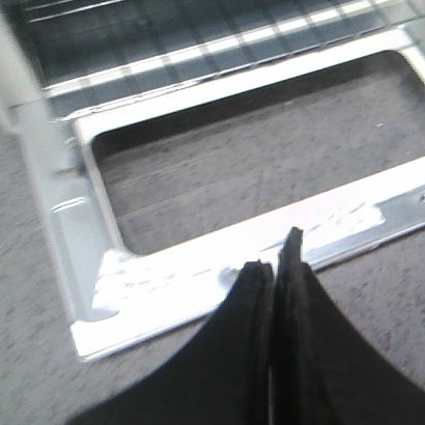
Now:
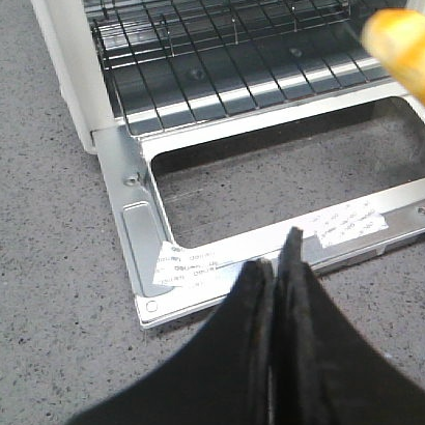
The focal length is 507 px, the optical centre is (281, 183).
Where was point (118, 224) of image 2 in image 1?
[49, 229]
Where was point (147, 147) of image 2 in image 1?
[86, 125]
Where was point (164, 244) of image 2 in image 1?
[106, 255]
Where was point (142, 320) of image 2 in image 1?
[80, 354]
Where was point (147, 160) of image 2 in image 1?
[87, 141]
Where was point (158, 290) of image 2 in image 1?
[99, 315]
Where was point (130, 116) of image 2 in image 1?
[59, 85]
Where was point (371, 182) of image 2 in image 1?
[363, 157]
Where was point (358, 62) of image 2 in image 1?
[342, 7]
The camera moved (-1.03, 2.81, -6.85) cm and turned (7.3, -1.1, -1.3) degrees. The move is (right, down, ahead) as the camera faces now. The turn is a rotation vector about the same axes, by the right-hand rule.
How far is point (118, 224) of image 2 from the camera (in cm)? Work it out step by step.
In image 1: (49, 229)
Lens distortion: small
With the camera's turn undone = (49, 229) rotated by (-7.3, 1.1, 1.3) degrees = (55, 289)
Disparity in y = 289 - 224 = 65 px
Pixels from centre = 289 - 183 = 106 px
Depth = (focal length × move down - pixels from centre × move ahead) / disparity = (507 × 2.81 - 106 × (-6.85)) / 65 = (1424.67 - (-726.1)) / 65 = 2150.77 / 65 = 33.1 cm
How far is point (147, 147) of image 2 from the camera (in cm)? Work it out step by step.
In image 1: (86, 125)
Lens distortion: small
With the camera's turn undone = (86, 125) rotated by (-7.3, 1.1, 1.3) degrees = (99, 186)
Disparity in x = 99 - 147 = -48 px
Pixels from centre = 99 - 281 = -182 px
Depth = (focal length × move right - pixels from centre × move ahead) / disparity = (507 × (-1.03) - (-182) × (-6.85)) / (-48) = (-522.21 - 1246.7) / (-48) = -1768.91 / (-48) = 36.9 cm
